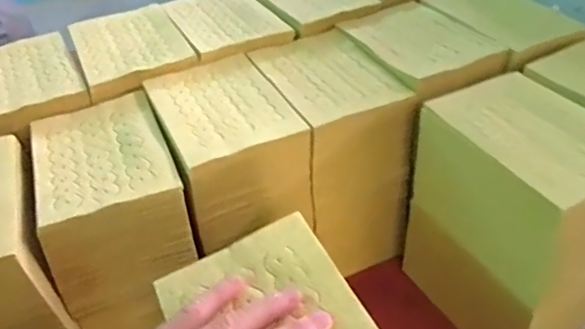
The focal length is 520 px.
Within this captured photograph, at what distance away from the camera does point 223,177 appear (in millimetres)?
464

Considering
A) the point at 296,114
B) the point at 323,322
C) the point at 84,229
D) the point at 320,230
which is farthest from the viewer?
the point at 320,230

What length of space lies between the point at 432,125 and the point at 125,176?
11.16 inches

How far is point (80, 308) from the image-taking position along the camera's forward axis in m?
0.462

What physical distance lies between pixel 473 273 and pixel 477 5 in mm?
323

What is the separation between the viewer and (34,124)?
512 mm

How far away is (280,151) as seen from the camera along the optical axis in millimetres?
480

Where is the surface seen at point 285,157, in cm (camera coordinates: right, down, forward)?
(-0.7, -0.7, 48.6)

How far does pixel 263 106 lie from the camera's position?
51.2 cm

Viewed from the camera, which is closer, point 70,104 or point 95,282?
point 95,282

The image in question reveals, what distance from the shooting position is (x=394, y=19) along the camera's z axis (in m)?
0.631

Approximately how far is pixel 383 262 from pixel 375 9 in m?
0.308

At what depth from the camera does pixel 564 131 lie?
45.7cm

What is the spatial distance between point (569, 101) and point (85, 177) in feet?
1.475

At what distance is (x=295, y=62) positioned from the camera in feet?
1.889

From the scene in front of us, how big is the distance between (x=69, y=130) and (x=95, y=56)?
0.364ft

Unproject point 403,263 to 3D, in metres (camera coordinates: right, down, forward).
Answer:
(0.130, 0.116, 0.622)

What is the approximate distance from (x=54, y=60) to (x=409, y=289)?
0.484 metres

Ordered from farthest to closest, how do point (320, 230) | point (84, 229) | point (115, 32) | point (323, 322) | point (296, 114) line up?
point (115, 32), point (320, 230), point (296, 114), point (84, 229), point (323, 322)

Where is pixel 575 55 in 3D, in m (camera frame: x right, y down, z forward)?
(0.282, -0.109, 0.531)

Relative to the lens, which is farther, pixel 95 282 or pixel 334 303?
pixel 95 282

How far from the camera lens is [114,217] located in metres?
0.428

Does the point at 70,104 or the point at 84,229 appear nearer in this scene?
the point at 84,229
